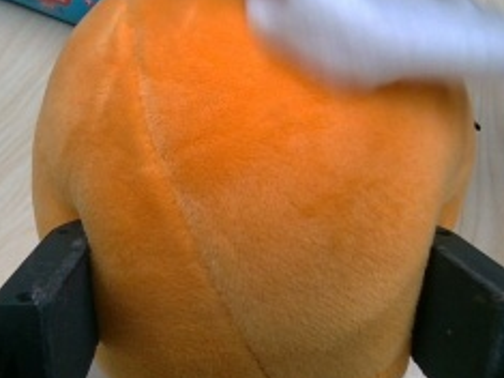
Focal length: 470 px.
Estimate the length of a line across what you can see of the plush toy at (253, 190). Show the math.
Actual size ≈ 7.0 cm
Edges: (41, 117), (426, 251)
Size in pixels = √((426 - 41)² + (251 - 117)²) = 408 px
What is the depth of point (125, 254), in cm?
7.4
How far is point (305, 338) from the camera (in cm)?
6.9
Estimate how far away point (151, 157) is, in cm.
7.1
